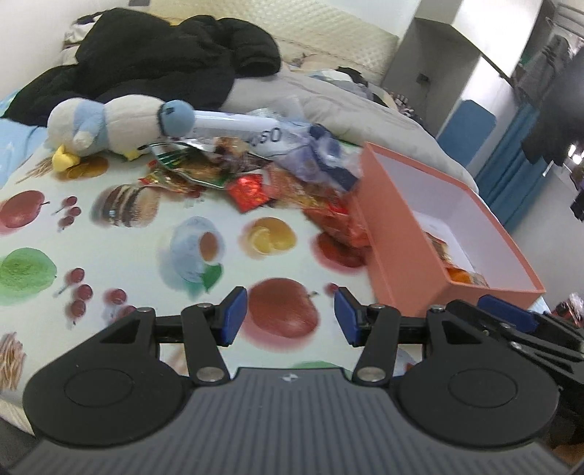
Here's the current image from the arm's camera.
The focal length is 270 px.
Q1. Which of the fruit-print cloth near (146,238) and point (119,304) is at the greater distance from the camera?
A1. The fruit-print cloth near (146,238).

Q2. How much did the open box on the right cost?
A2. I can't tell what the box cost from a photo.

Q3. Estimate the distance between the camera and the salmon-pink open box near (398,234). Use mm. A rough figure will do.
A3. That's 344mm.

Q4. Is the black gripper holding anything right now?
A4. No, its jaws are open and nothing is held between them.

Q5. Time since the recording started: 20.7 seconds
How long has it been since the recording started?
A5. It has been 20.7 seconds since the recording started.

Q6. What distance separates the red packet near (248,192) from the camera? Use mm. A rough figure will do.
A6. I'd say 426mm.

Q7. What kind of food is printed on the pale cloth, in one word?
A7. Fruit

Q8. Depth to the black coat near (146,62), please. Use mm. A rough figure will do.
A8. Its depth is about 479mm.

